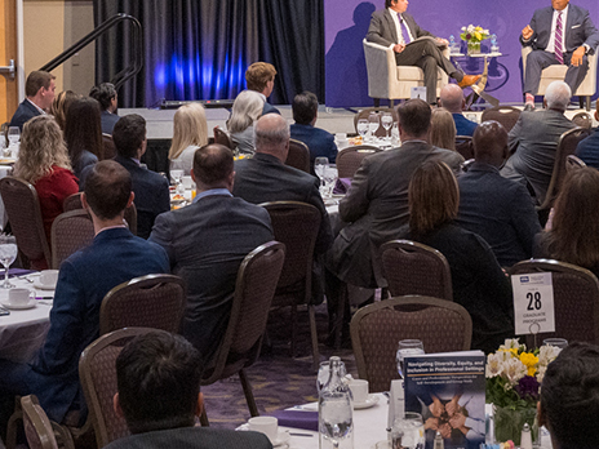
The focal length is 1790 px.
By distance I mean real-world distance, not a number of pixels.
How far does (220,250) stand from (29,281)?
765mm

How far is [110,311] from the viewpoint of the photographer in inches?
220

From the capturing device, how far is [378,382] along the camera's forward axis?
17.6ft

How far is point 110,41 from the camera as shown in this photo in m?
17.1

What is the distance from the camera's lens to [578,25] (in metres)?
16.6

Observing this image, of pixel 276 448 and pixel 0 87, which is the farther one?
pixel 0 87

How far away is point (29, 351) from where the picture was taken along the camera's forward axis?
630 centimetres

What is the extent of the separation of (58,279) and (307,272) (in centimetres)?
222

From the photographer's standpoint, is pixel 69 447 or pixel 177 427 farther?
pixel 69 447

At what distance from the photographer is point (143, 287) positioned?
5654 millimetres

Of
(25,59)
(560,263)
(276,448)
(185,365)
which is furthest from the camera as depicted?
(25,59)

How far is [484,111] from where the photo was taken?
14.1m

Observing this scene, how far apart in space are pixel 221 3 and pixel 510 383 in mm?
13530

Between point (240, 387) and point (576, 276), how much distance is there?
241 centimetres

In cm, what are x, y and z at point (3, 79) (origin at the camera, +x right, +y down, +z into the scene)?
(-281, -138, 1716)

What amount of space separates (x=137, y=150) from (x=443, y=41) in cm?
813

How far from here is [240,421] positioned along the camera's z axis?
7.23 meters

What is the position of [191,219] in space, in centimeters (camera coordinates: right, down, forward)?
(-40, -2, 669)

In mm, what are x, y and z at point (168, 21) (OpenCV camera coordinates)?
(-1247, -1943, 17230)

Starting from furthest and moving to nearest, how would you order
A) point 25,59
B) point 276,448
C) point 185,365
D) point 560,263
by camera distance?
point 25,59
point 560,263
point 276,448
point 185,365

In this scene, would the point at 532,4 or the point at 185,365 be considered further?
the point at 532,4

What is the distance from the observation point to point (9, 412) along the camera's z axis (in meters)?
6.20

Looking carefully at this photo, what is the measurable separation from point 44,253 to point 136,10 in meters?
8.58
